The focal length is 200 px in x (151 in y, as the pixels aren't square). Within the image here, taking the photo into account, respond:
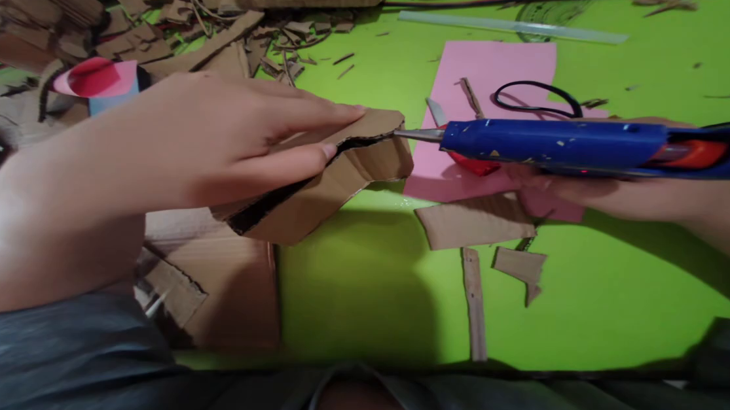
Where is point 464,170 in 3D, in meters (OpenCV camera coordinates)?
(0.091, -0.043, 0.203)

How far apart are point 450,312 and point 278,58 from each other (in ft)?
1.276

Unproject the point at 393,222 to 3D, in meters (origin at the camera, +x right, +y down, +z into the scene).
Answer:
(0.027, 0.023, 0.205)

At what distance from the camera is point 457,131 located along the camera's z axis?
10.1cm

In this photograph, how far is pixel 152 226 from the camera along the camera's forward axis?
0.209 m

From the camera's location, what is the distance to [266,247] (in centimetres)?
20.0

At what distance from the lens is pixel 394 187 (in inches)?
8.14

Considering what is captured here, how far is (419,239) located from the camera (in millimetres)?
205

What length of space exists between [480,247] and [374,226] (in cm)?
9.6

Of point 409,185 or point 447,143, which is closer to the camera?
point 447,143

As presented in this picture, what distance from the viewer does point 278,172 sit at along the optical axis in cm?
8.8

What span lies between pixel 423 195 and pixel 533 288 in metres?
0.137

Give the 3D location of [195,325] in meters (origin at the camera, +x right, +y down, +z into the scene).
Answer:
(-0.176, 0.167, 0.201)

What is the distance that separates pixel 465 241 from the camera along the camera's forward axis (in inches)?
8.05

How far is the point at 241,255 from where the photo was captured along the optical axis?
20.2 centimetres

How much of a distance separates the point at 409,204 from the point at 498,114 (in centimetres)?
14.0

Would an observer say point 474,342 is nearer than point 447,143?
No

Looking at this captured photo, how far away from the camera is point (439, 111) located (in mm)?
205

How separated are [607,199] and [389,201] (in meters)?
0.132

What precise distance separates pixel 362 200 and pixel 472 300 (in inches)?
5.94
